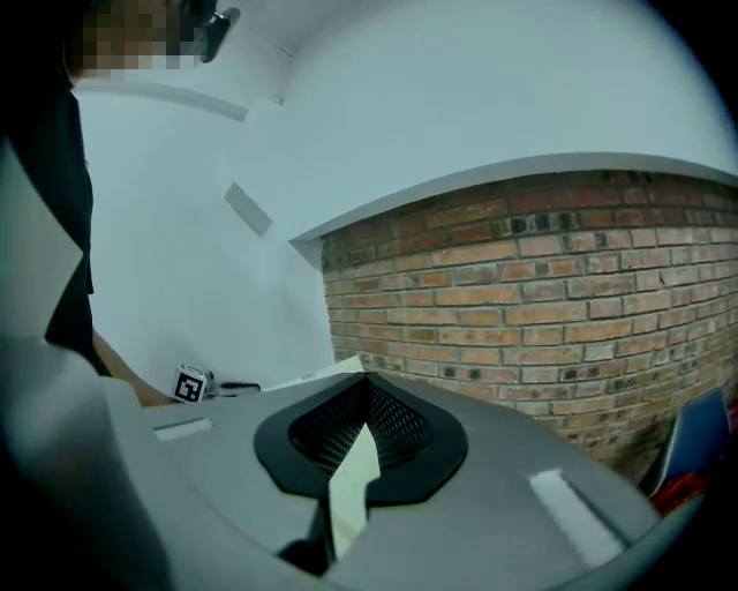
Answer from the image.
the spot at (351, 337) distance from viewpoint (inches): 28.1
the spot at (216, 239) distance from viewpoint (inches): 21.1
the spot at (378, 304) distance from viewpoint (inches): 24.6
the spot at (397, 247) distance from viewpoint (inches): 22.3
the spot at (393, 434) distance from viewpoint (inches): 2.9
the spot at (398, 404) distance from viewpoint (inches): 2.9
